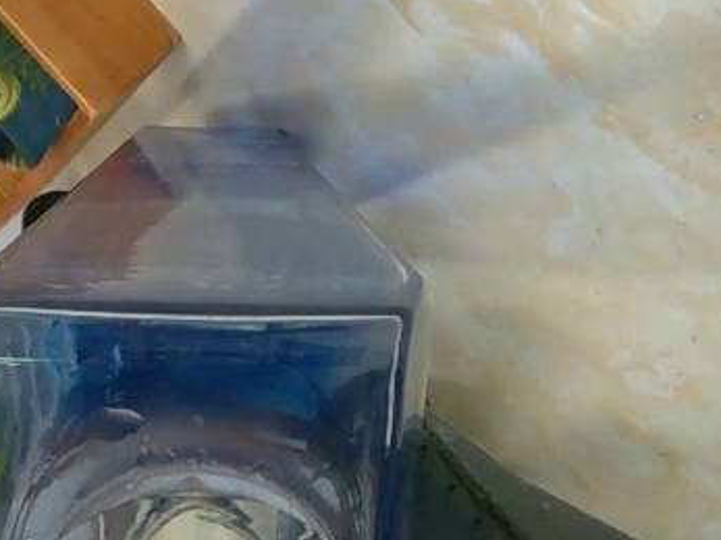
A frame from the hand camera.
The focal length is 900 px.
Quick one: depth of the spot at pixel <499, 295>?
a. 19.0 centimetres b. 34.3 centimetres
b. 34.3 centimetres
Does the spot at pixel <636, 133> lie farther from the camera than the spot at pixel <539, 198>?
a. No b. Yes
a. No
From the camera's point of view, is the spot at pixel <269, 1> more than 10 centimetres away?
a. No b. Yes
b. Yes
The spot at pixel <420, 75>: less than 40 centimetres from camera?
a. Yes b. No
a. Yes
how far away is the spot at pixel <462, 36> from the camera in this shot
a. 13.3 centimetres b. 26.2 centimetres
b. 26.2 centimetres
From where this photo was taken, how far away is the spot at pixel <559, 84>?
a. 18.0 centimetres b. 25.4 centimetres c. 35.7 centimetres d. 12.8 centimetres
b. 25.4 centimetres
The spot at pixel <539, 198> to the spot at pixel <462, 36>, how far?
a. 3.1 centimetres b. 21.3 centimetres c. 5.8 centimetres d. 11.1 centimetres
c. 5.8 centimetres
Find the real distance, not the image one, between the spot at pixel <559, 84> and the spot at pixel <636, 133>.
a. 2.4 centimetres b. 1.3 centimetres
a. 2.4 centimetres
